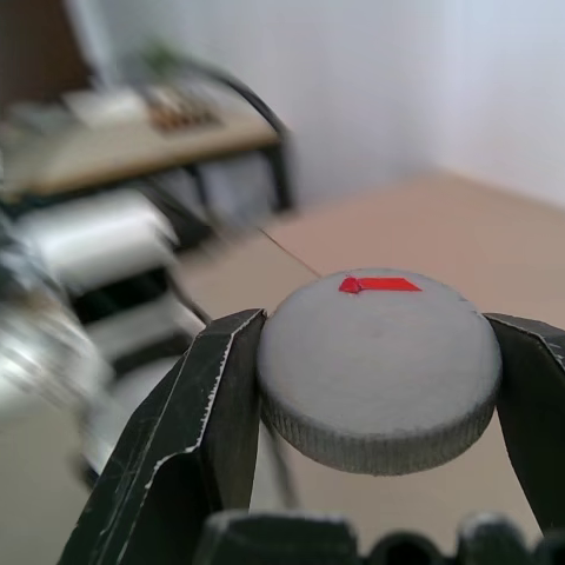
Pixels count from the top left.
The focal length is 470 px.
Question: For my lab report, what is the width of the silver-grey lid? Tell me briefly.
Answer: The silver-grey lid measures 44 mm across.

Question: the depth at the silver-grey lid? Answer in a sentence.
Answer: The photo places the silver-grey lid at a depth of 84 mm.

